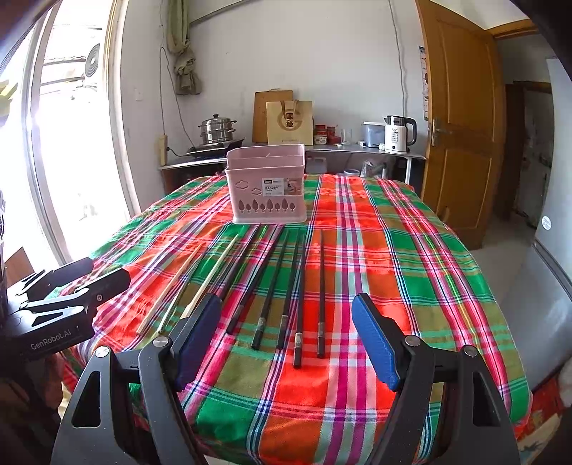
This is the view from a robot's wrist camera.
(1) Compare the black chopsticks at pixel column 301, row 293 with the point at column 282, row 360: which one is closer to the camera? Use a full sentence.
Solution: Of the black chopsticks at pixel column 301, row 293 and the point at column 282, row 360, the camera is closer to the point at column 282, row 360.
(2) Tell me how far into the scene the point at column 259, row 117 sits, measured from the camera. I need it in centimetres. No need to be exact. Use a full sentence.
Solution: The depth of the point at column 259, row 117 is 154 cm.
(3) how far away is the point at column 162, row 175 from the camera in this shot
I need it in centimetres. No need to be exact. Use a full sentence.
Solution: The point at column 162, row 175 lies at roughly 146 cm from the camera.
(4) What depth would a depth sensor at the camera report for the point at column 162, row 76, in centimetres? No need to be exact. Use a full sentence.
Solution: Measured from the camera, the point at column 162, row 76 is 114 cm away.
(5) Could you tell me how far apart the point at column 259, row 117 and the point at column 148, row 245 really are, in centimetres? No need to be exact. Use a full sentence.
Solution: Measured point to point, the point at column 259, row 117 and the point at column 148, row 245 are 153 cm apart.
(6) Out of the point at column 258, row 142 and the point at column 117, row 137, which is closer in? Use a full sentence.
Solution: Comparing the point at column 258, row 142 with the point at column 117, row 137, the nearer to the camera is the point at column 117, row 137.
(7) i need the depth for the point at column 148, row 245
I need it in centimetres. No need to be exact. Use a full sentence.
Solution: Looking through the camera, the point at column 148, row 245 is about 37 cm away.
